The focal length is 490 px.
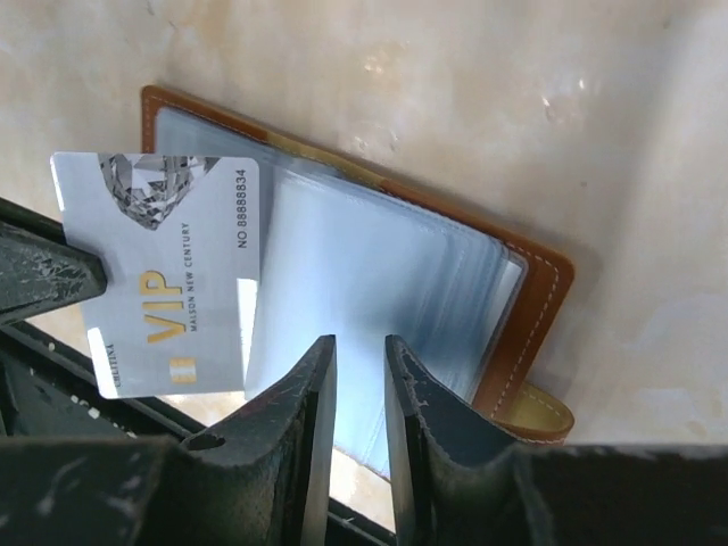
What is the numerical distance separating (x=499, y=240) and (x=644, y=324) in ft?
0.137

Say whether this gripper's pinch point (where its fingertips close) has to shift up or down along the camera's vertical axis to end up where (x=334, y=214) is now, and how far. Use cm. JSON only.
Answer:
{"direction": "up", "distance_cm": 3.9}

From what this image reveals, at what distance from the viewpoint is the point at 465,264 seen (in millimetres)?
132

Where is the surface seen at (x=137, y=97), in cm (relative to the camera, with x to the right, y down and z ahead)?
(-8.7, -6.7, 18.9)

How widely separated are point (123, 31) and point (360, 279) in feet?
0.427

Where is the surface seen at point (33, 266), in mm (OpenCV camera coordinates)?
(-90, -2, 135)

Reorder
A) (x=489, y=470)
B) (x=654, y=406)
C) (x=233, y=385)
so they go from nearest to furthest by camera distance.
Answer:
(x=489, y=470) < (x=654, y=406) < (x=233, y=385)

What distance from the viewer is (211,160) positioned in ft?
0.460

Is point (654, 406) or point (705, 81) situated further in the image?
point (654, 406)

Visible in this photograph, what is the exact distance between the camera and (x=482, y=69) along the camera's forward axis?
123 millimetres

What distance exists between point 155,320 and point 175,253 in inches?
1.01

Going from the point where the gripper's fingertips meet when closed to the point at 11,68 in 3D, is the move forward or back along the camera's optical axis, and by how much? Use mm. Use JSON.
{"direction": "forward", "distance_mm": 75}

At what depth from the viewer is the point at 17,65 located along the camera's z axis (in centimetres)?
22.1

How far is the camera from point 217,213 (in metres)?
0.147

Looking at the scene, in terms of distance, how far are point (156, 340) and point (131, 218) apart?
1.72 inches

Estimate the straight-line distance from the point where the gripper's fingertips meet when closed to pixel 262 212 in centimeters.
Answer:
5.2

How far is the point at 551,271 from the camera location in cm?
12.5

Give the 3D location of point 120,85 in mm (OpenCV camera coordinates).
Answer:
(-94, -72, 191)

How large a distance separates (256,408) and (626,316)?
0.309 feet

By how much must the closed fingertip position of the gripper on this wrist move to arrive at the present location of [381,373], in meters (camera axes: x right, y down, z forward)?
(0.007, 0.011, 0.009)

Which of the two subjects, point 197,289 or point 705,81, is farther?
point 197,289

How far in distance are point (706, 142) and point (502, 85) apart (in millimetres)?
47

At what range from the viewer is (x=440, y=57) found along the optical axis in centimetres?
12.7

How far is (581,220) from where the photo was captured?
0.122 metres

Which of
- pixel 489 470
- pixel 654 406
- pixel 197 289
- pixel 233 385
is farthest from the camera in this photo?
pixel 233 385

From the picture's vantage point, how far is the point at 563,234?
0.125 metres

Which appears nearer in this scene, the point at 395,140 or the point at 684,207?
the point at 684,207
